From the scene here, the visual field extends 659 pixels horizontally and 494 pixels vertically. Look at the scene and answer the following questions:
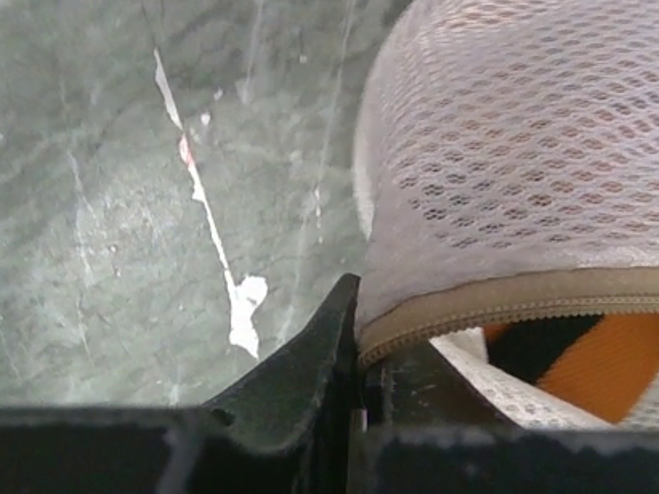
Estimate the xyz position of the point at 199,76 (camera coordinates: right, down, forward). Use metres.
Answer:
(-0.039, -0.053, 0.215)

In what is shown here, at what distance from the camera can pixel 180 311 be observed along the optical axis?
0.25 meters

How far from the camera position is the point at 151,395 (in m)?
0.26

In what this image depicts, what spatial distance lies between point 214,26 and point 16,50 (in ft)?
0.18

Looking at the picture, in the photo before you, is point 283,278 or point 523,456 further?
point 283,278

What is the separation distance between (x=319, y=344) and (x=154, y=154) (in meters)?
0.14

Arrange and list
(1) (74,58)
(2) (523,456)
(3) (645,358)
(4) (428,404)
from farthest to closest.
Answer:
1. (1) (74,58)
2. (3) (645,358)
3. (4) (428,404)
4. (2) (523,456)

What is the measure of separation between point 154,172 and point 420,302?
0.14 metres

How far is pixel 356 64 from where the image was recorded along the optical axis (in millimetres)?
224

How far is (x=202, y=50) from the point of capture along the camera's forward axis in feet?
0.69

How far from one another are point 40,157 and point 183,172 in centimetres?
4.1

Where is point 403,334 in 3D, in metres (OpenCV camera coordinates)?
(0.011, 0.013, 0.105)

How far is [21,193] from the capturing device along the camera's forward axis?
218 millimetres

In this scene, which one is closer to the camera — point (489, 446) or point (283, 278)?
point (489, 446)

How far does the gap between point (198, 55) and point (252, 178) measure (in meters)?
0.04

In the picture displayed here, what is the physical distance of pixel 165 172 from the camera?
225mm

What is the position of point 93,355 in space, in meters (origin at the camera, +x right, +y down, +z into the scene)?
(-0.079, 0.036, 0.246)

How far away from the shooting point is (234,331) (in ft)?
0.84

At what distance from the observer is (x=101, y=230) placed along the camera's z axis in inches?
8.98

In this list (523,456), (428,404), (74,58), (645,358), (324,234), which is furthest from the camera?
(324,234)

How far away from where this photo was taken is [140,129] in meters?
0.22

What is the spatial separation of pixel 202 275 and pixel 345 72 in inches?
3.31

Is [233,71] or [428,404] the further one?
[233,71]
